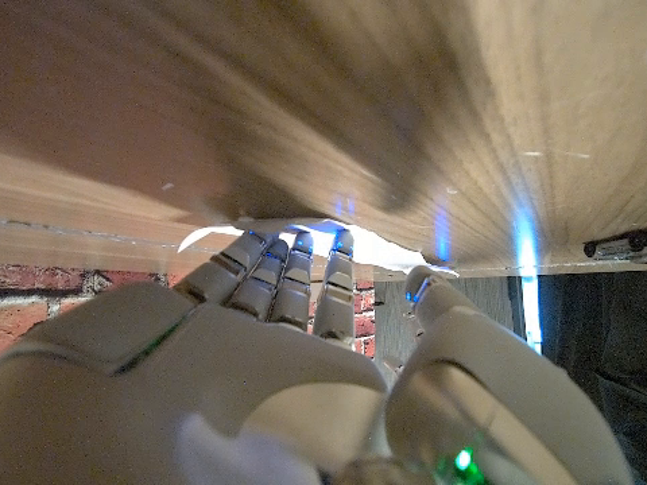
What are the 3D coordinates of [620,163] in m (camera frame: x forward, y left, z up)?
(0.136, -0.130, 0.032)

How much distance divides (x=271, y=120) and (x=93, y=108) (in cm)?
4.7

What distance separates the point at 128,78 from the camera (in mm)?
70

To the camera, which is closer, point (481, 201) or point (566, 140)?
point (566, 140)

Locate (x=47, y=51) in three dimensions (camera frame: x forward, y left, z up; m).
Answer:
(0.062, 0.057, 0.036)

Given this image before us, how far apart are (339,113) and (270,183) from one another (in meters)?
0.057

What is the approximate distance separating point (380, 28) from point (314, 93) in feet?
0.074

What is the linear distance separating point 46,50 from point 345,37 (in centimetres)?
6.2

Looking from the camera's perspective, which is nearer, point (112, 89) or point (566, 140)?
point (112, 89)

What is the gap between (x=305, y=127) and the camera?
93 mm

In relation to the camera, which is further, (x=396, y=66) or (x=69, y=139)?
(x=69, y=139)

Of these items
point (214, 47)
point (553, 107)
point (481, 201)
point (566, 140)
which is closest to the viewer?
point (214, 47)

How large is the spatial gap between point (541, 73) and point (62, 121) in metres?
0.128

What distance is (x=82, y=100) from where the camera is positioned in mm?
77

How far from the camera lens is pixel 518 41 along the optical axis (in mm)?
66

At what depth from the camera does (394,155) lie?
0.116 meters

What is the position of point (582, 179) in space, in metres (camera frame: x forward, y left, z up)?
(0.153, -0.128, 0.028)

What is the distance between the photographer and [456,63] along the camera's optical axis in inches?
2.81

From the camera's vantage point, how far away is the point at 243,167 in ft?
0.391

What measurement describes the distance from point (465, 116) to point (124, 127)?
10.2 cm

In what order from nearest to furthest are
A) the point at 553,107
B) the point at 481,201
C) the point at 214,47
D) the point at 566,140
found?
the point at 214,47 → the point at 553,107 → the point at 566,140 → the point at 481,201

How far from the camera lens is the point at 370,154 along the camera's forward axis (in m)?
0.114

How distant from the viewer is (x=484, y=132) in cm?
10.2
